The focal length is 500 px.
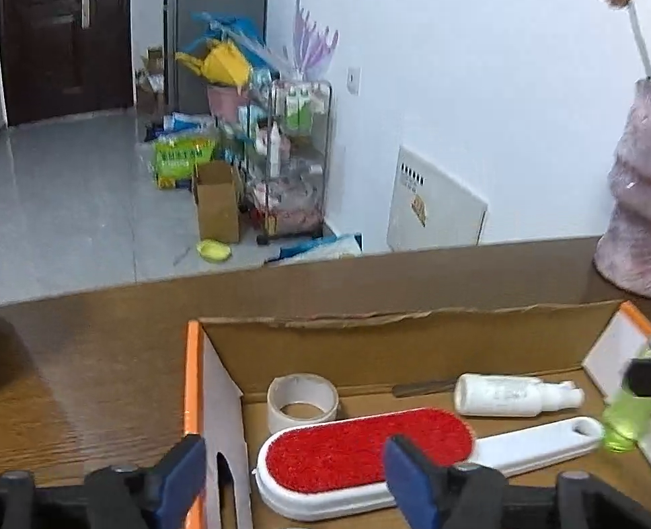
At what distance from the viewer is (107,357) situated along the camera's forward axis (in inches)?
13.81

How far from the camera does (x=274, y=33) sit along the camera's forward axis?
7.996 feet

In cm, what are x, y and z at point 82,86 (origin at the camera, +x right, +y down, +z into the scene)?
(-209.3, -162.6, 385.9)

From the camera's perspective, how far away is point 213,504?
19.4 cm

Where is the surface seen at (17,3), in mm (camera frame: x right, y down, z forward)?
(-2538, -2324, 3251)

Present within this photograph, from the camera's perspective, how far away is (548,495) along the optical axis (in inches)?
3.46

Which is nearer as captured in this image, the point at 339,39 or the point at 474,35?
the point at 474,35

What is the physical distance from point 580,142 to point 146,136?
2.879 meters

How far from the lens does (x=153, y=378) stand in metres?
0.337

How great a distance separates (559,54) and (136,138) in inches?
121.53

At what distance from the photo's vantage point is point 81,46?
368.3 cm

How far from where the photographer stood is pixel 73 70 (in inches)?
147.87

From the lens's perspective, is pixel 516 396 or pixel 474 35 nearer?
pixel 516 396

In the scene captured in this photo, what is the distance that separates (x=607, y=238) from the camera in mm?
538

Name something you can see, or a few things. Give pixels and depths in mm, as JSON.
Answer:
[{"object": "white bottle", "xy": [518, 396], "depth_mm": 313}, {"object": "cardboard box", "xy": [405, 322], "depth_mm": 317}, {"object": "table", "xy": [77, 409], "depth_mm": 301}, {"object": "red lint brush", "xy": [366, 456], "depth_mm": 258}, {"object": "green spray bottle", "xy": [630, 427], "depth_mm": 290}]

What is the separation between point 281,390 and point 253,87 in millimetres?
1950

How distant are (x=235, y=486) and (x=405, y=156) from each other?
1.295 m

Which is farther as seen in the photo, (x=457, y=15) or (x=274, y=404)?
(x=457, y=15)
